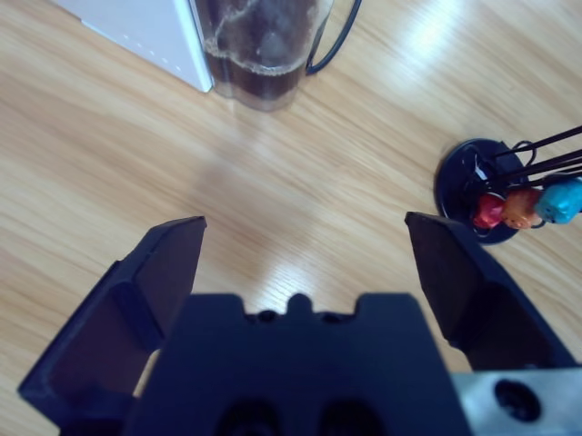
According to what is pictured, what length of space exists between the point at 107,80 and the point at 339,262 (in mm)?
258

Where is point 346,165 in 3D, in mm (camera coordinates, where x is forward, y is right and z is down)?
(260, 46, -63)

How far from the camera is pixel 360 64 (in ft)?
0.871

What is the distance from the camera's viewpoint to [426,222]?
10.5 centimetres

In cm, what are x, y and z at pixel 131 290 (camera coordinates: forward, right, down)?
(7.0, -4.4, 1.5)

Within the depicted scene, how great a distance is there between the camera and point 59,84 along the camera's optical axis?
0.220 m

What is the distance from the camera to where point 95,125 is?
0.736 ft

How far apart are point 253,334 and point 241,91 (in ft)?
0.732

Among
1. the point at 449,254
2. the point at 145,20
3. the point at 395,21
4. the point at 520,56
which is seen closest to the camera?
the point at 449,254

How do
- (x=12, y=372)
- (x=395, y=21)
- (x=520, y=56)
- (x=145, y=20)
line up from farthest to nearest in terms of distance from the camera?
(x=520, y=56) → (x=395, y=21) → (x=12, y=372) → (x=145, y=20)

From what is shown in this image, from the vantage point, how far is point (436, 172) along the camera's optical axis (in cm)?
27.6

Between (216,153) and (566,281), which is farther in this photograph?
(566,281)

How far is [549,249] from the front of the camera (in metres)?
0.295

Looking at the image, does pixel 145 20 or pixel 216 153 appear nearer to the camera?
pixel 145 20

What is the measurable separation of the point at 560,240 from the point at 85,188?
479mm

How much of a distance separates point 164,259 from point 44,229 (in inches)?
8.24

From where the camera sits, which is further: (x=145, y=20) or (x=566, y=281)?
(x=566, y=281)

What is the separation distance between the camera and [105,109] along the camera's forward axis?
8.89 inches

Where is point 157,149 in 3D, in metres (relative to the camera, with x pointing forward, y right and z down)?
(0.232, -0.121, -0.070)

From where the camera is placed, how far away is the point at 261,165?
0.810 ft

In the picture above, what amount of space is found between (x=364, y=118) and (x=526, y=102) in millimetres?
196

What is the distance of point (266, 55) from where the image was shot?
0.575 feet

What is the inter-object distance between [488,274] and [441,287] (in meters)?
0.022
